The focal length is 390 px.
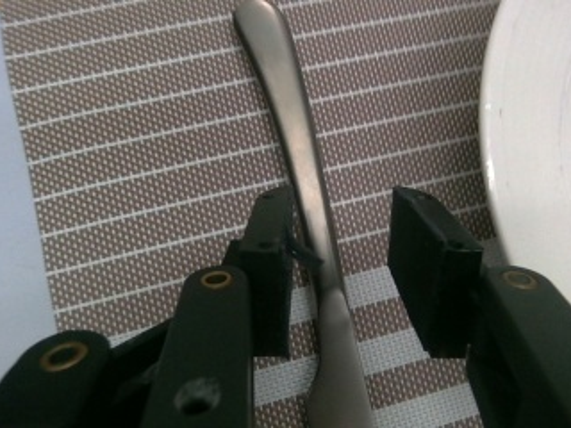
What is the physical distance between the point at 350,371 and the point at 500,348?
2.42 inches

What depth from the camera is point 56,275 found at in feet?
0.436

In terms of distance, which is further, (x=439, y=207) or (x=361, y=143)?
(x=361, y=143)

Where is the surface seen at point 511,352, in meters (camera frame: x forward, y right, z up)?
(0.056, 0.034, -0.021)

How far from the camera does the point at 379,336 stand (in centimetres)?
13.1

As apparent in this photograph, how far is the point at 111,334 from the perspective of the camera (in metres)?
0.130

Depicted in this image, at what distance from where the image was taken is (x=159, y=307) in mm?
132

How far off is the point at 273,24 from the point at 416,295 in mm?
108

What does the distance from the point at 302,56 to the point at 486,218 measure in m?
0.089

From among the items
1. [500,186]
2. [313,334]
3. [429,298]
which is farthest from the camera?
[313,334]

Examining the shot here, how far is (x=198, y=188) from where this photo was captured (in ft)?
0.448

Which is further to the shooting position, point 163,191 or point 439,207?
point 163,191

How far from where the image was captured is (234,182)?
137 millimetres

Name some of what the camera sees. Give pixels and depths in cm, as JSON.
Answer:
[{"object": "knife", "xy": [300, 150], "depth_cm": 13.4}]

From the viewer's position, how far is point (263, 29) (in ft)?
0.455

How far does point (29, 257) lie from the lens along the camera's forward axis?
134 mm

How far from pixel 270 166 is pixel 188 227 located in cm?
3.5

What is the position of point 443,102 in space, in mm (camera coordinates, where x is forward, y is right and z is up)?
(141, 59, 41)
